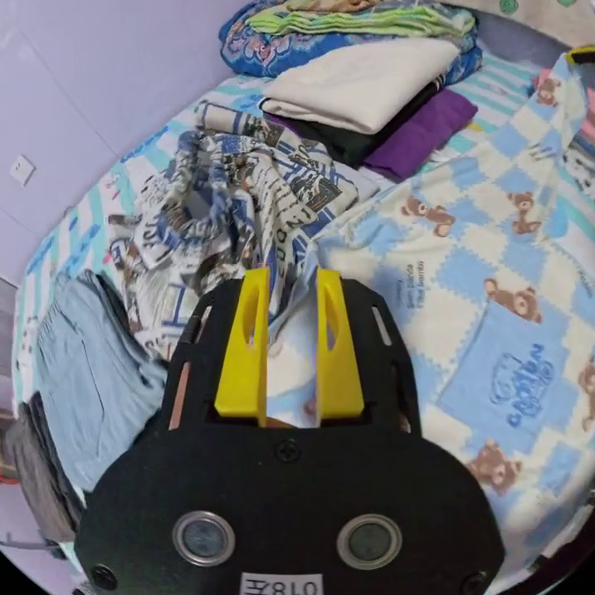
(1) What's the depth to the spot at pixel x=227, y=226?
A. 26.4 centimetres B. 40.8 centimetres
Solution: A.
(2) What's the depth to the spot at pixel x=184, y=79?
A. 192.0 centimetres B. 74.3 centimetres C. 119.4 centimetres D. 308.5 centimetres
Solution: B.
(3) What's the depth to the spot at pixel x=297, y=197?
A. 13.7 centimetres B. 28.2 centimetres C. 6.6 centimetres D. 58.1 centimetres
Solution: B.
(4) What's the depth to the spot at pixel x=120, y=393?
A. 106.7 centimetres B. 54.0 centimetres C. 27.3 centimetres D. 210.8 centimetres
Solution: C.
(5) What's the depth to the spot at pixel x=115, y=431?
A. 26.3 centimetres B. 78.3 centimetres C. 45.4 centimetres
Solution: A.
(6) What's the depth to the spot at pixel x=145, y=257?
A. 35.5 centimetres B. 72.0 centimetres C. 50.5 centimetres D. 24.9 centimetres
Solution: D.
